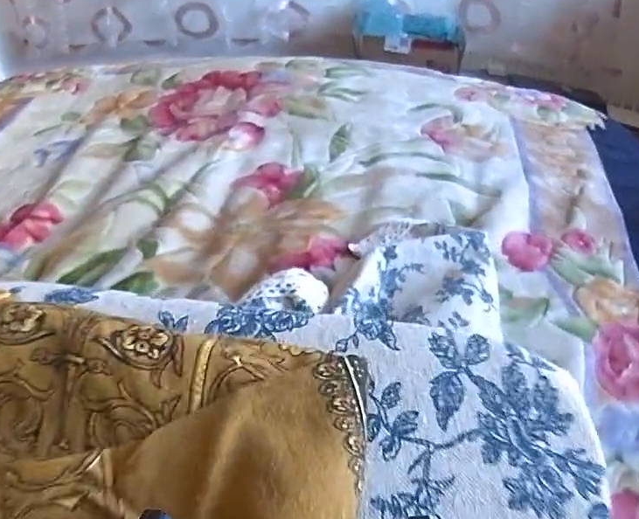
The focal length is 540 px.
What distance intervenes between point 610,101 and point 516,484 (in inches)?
75.49

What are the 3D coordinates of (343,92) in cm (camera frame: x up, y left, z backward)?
(32.2, -4.9, -99.5)

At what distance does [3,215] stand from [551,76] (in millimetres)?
1652

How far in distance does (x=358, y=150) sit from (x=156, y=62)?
0.636 meters

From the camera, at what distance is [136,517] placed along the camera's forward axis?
11.2 cm

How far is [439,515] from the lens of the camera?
0.405 ft

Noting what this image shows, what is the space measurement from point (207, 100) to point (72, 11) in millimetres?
1215

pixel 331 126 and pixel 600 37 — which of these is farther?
pixel 600 37

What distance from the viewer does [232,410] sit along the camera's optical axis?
0.129 m

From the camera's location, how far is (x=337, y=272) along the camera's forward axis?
23.40 inches

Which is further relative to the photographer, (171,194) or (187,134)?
(187,134)

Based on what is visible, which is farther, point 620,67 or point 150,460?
point 620,67

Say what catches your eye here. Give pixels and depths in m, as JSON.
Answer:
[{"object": "blue-and-white floral cloth", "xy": [482, 417], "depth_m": 0.147}, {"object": "floral bedspread", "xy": [211, 174], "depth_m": 0.753}]

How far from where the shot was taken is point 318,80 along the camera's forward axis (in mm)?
1028

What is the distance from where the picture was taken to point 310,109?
0.932m

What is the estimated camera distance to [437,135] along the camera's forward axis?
87.7 cm

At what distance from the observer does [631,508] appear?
378 millimetres

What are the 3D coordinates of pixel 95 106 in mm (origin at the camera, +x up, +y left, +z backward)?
(332, 440, -1004)
